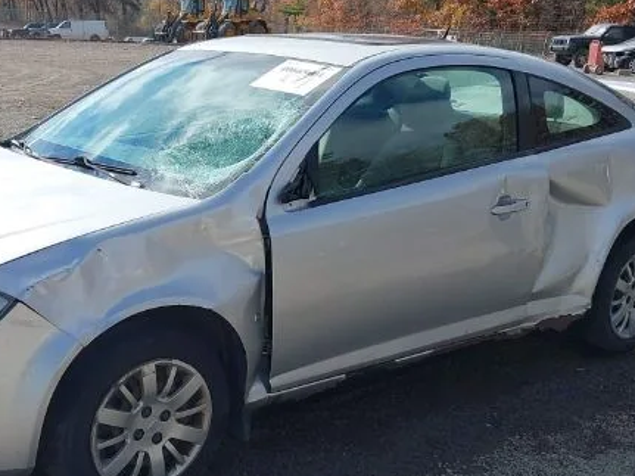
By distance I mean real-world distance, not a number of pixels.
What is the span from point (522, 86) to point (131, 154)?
1895 mm

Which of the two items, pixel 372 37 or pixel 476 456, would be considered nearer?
pixel 476 456

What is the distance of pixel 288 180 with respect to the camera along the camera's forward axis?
12.3ft

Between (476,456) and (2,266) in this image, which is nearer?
(2,266)

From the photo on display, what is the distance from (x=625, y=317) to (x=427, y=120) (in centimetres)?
179

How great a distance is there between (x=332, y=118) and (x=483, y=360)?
6.30 feet

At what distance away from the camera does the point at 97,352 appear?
3229mm

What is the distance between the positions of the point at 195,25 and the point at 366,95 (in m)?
48.4

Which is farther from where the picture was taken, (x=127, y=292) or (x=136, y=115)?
(x=136, y=115)

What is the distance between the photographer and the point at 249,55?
4542 mm

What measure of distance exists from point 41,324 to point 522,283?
242 cm

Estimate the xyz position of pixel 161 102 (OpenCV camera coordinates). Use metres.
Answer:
(-0.70, -0.60, 4.36)

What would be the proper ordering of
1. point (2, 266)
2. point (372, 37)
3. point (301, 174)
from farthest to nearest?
point (372, 37)
point (301, 174)
point (2, 266)

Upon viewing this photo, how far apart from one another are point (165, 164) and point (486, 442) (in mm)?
1832

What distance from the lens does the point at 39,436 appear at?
124 inches

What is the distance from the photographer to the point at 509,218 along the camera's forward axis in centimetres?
448

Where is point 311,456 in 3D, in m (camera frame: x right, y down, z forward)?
(-0.03, 0.91, 4.06)

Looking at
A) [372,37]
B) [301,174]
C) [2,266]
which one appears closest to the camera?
[2,266]

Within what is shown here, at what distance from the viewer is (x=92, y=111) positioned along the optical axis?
180 inches

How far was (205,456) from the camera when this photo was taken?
363 cm

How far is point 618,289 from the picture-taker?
5.26m

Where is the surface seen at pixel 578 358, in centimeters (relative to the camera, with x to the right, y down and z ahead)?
(140, 65, 539)

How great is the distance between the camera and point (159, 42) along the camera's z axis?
186 ft
